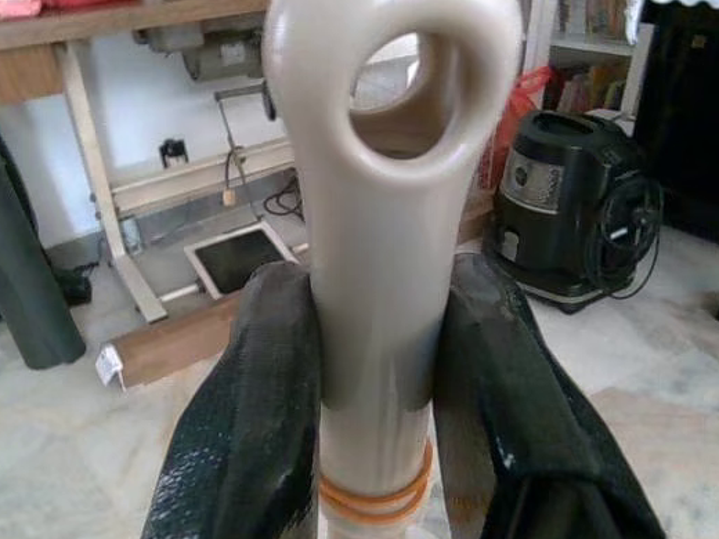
Operator: How much is the distance from the surface at (x=391, y=383) to the surface at (x=387, y=518)? In meters, please.
Robot: The surface at (x=391, y=383) and the surface at (x=387, y=518) are 0.040m apart.
Operator: In this photo, does the surface at (x=407, y=484) lie less than 0.2m from the point the shot was taken from?
Robot: Yes.
Operator: What distance is the surface at (x=391, y=383) from the camera at? In meters, please.
Robot: From the viewpoint of this photo, the surface at (x=391, y=383) is 0.088m away.
Operator: How far into the scene is the surface at (x=415, y=445), counting from the camera? In meters, please.
Robot: The camera is separated from the surface at (x=415, y=445) by 0.103m.
Operator: Which is closer: the surface at (x=322, y=353), the surface at (x=650, y=6)?
Robot: Between the surface at (x=322, y=353) and the surface at (x=650, y=6), the one closer to the camera is the surface at (x=322, y=353).
Operator: Find the depth of the surface at (x=28, y=347). In meters, please.
Robot: The camera is separated from the surface at (x=28, y=347) by 1.188m.
Operator: What's the camera depth reading for the surface at (x=387, y=518)? In meters, please.
Robot: The distance between the lens and the surface at (x=387, y=518) is 0.112m.
